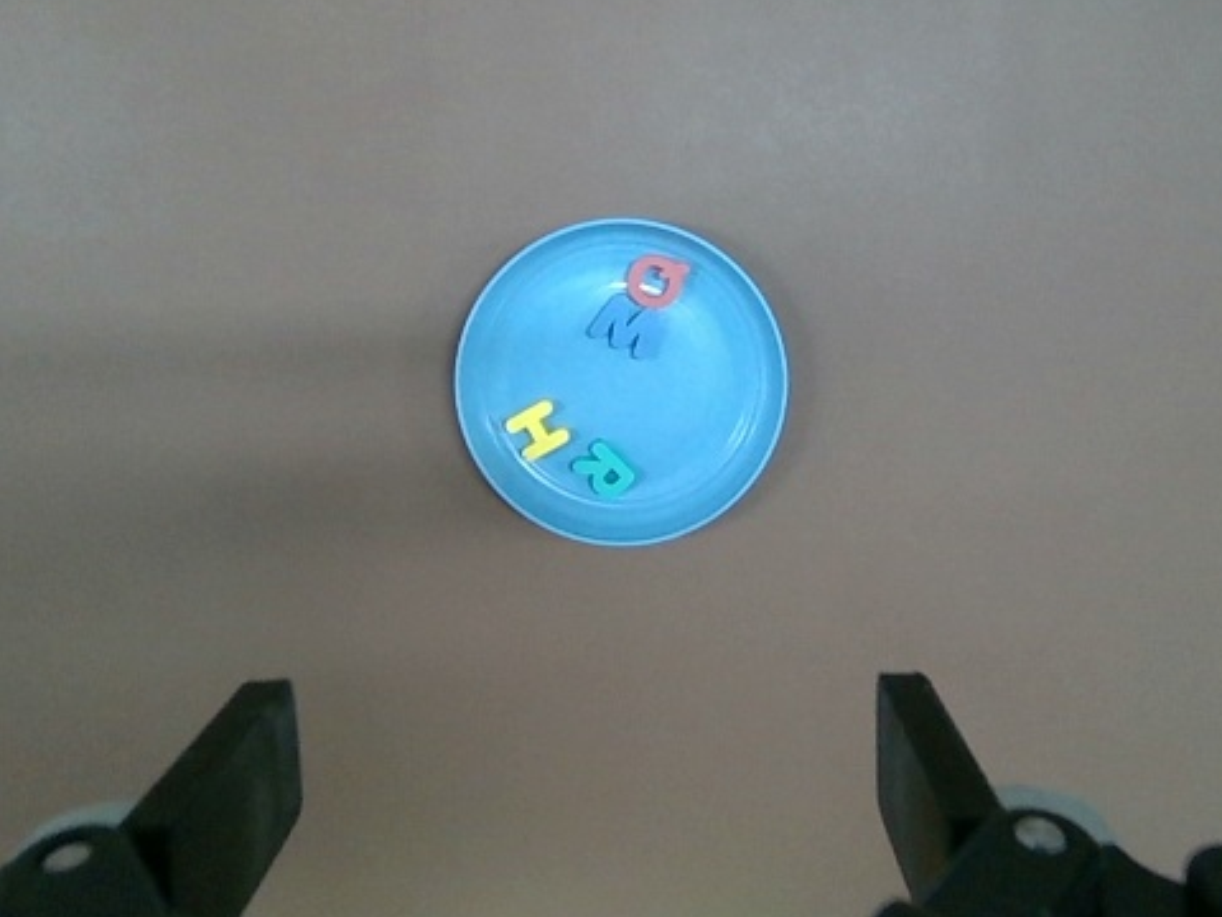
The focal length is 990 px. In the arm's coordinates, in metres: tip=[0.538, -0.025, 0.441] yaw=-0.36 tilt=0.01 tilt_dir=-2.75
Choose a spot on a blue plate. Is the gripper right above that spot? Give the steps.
Blue plate: at (625, 378)
Where the gripper would land: (636, 338)
Offset right in the picture ≈ -0.008 m
Offset up in the picture ≈ -0.025 m
Picture right, in the arm's axes = (cos(yaw), sin(yaw)) = (cos(-0.36), sin(-0.36)) = (0.936, -0.352)
Picture up, in the arm's axes = (-sin(yaw), cos(yaw)) = (0.352, 0.936)
Move = offset right × picture right + offset up × picture up = -0.008 × (0.936, -0.352) + (-0.025) × (0.352, 0.936) = (-0.016, -0.021) m
Goal = tip + move = (0.538, -0.025) + (-0.016, -0.021) = (0.522, -0.046) m
Length of the move = √((-0.016)² + (-0.021)²) = 0.026 m
Lined up (within 0.02 m)? 0.026 ≥ 0.02, so no
